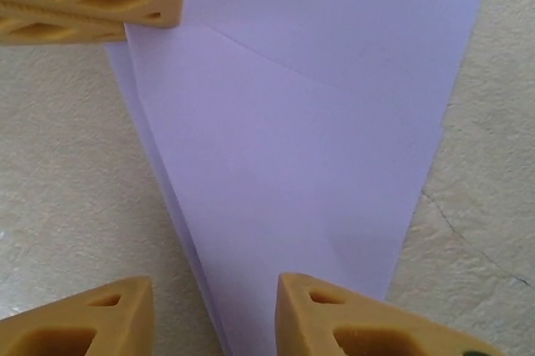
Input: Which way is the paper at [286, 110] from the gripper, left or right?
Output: Right
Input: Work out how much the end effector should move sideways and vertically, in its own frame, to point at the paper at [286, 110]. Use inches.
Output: 0.7 in to the right, 0.8 in up
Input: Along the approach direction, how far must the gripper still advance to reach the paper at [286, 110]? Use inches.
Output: 1.6 in
